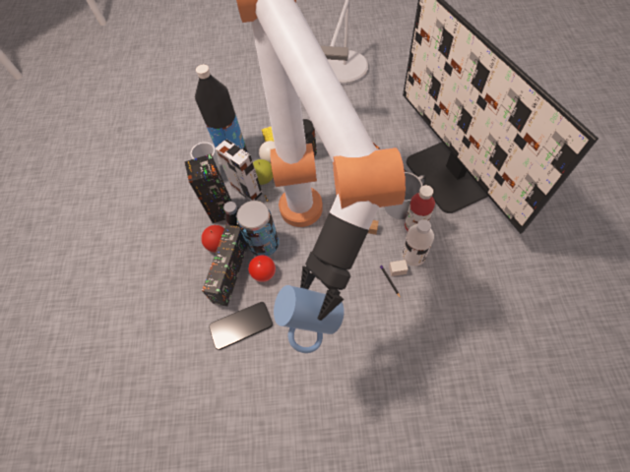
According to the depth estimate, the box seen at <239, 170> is 1025 mm from the camera.
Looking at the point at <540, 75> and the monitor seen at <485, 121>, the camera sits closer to the monitor seen at <485, 121>.
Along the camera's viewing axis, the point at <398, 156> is 606 mm out.
